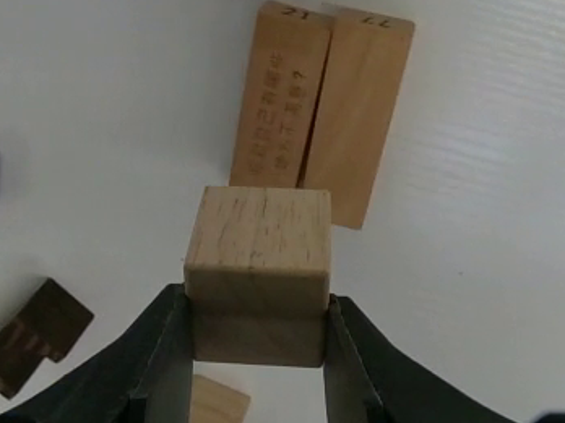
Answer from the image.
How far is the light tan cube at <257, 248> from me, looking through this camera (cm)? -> The light tan cube at <257, 248> sits about 13.0 cm away.
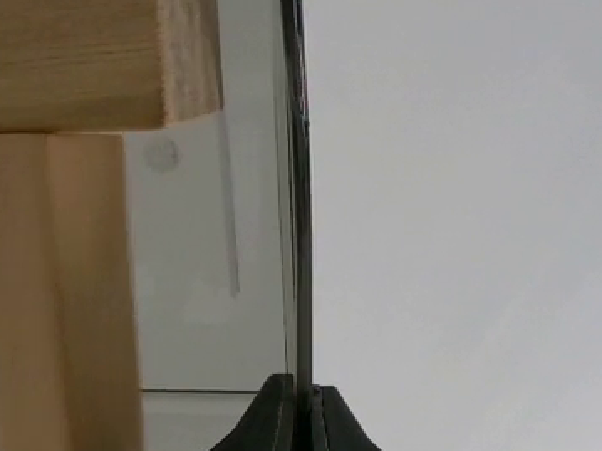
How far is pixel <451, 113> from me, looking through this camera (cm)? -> Pixel <451, 113> sits about 57.6 cm away.
